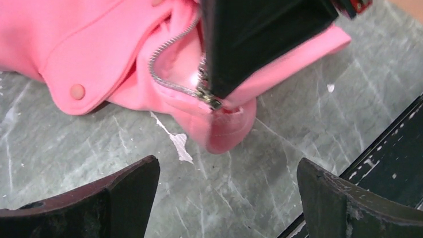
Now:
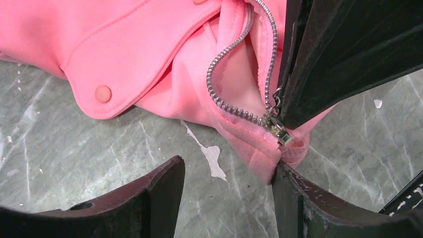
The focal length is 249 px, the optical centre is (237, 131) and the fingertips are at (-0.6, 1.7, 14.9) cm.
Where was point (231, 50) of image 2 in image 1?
[176, 42]
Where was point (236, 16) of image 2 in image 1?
[185, 14]
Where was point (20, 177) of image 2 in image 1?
[3, 172]
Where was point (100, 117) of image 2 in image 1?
[76, 112]
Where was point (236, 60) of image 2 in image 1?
[187, 51]
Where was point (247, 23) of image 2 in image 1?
[194, 19]
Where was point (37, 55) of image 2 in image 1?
[16, 61]
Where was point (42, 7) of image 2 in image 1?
[18, 18]
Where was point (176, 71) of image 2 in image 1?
[140, 66]
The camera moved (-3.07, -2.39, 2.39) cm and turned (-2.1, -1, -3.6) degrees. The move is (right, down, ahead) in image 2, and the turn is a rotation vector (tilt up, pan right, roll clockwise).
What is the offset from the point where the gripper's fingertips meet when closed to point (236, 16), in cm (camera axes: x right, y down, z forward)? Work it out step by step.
In image 1: (185, 14)
Lens distortion: small
Without the rotation = (185, 14) rotated by (2.1, 1, 3.6) degrees = (196, 0)
Shift in x = 196 − 236 = -40 px
Pixels from centre = 196 − 237 = -41 px
Depth = (focal length × move right − pixels from centre × move ahead) ÷ shift = (249 × (-3.07) − (-41) × 2.39) ÷ (-40) = (-764.43 − (-97.99)) ÷ (-40) = -666.44 ÷ (-40) = 16.7 cm
Right of the camera = (x − centre x) × depth ÷ focal length = (236 − 237) × 16.7 ÷ 249 = -0.1 cm
Down from the camera = (y − centre y) × depth ÷ focal length = (16 − 131) × 16.7 ÷ 249 = -7.7 cm
From the fingertips = (right, down, depth) − fingertips = (-0.1, -7.7, 16.7) − (-0.6, 1.7, 14.9) = (0.5, -9.4, 1.8) cm
Would closing now pinch that exact spot? no
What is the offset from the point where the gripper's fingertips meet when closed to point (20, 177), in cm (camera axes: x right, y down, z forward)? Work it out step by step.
In image 1: (3, 172)
Lens distortion: small
Without the rotation = (3, 172) rotated by (2.1, 1, 3.6) degrees = (10, 148)
Shift in y = 148 − 177 = -29 px
Pixels from centre = 148 − 131 = 17 px
Depth = (focal length × move down − pixels from centre × move ahead) ÷ shift = (249 × (-2.39) − 17 × 2.39) ÷ (-29) = (-595.11 − 40.63) ÷ (-29) = -635.74 ÷ (-29) = 21.9 cm
Right of the camera ≈ -19.4 cm
Down from the camera ≈ 4.1 cm
From the fingertips = (right, down, depth) − fingertips = (-19.4, 4.1, 21.9) − (-0.6, 1.7, 14.9) = (-18.8, 2.4, 7.0) cm
Would closing now pinch that exact spot? no
